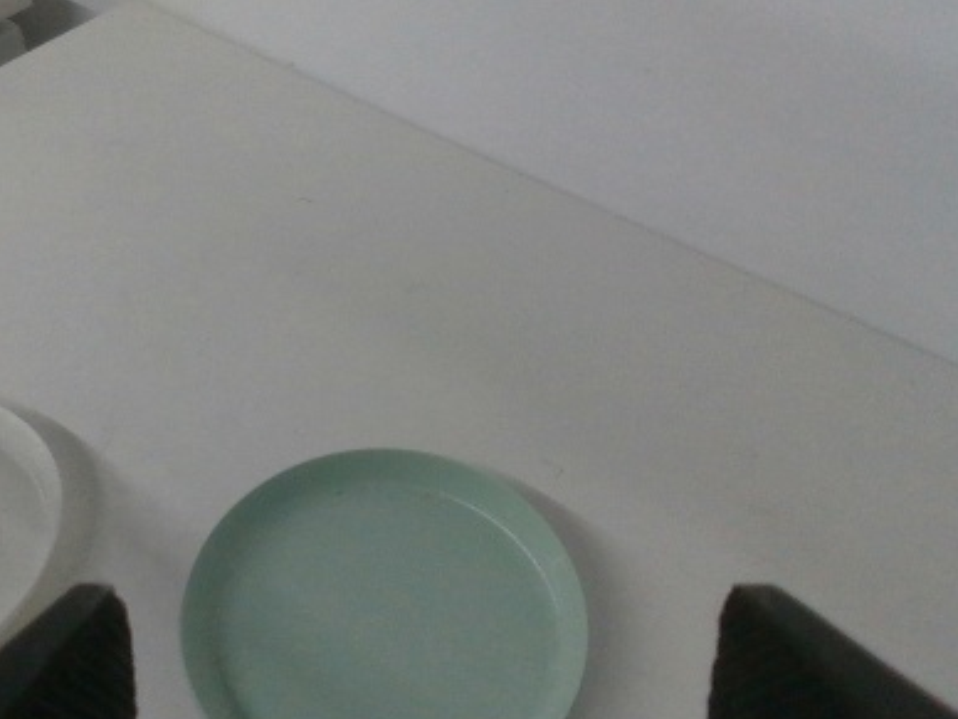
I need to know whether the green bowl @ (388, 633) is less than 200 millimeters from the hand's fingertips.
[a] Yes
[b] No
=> b
